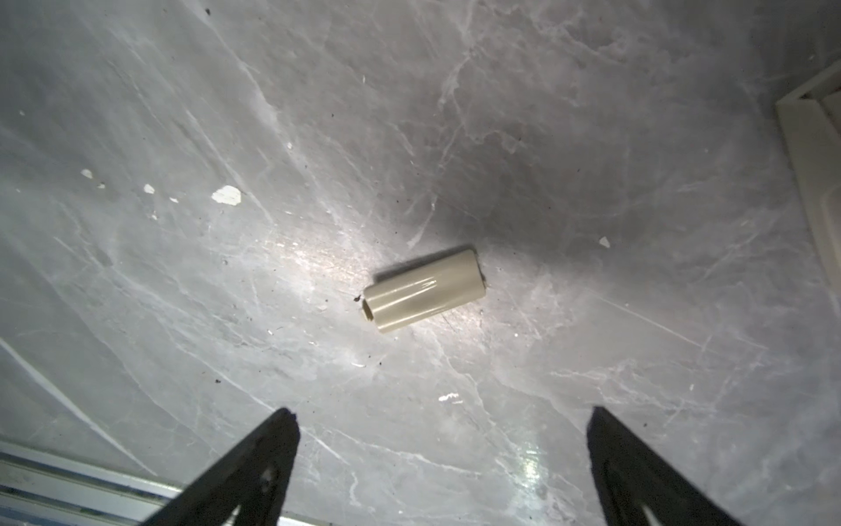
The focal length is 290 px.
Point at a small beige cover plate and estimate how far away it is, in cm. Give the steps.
Position in the image: (425, 292)
Opposite edges: (365, 313), (479, 271)
Apparent size = √((479 - 365)² + (313 - 271)²) = 121 px
Physical size ≈ 6.2 cm
Distance = focal length × physical size / apparent size = 290 × 6.2 / 121 = 14.9 cm
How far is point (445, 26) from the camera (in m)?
0.11
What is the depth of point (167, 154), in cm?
13.0
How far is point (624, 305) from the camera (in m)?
0.15
